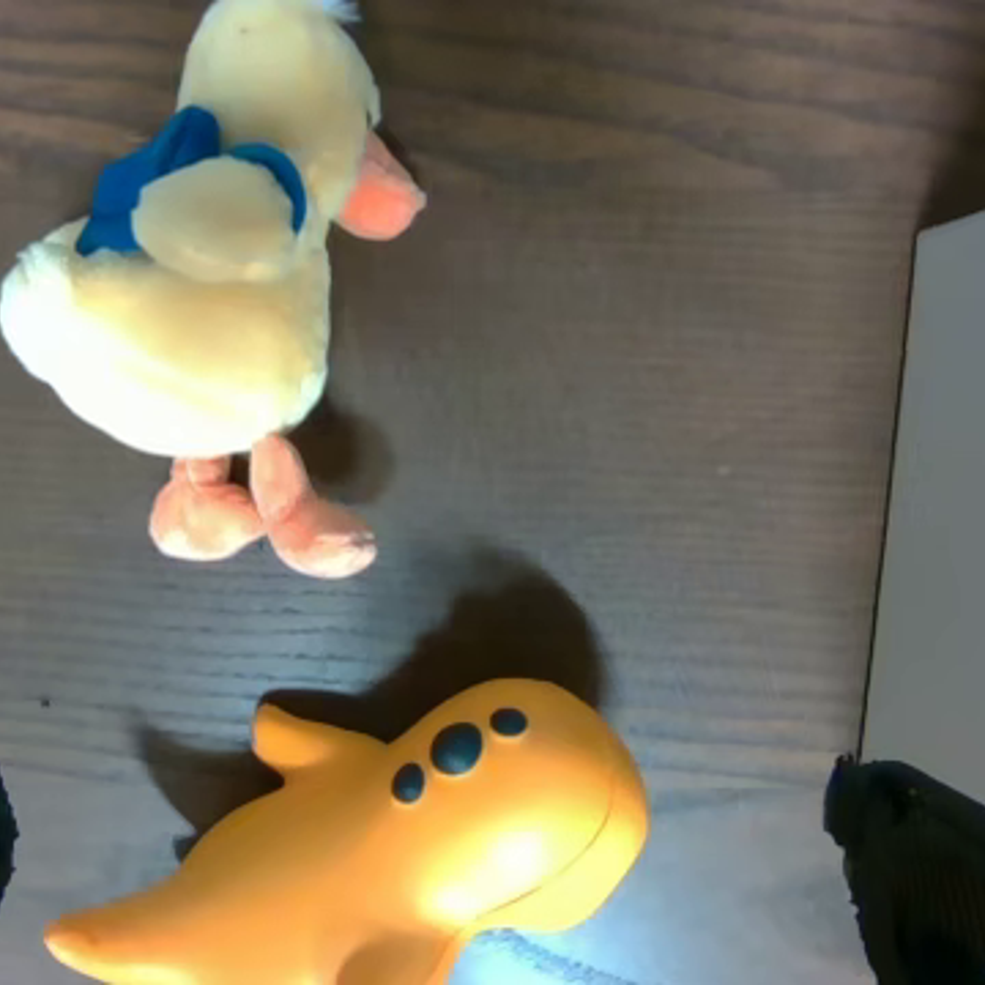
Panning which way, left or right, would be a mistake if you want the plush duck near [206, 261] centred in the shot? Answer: Right
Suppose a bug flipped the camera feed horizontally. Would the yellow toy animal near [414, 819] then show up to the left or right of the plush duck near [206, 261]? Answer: Left
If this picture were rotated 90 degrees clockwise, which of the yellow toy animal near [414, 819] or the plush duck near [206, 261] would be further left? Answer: The yellow toy animal
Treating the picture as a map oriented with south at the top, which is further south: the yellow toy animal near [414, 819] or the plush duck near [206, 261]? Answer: The plush duck
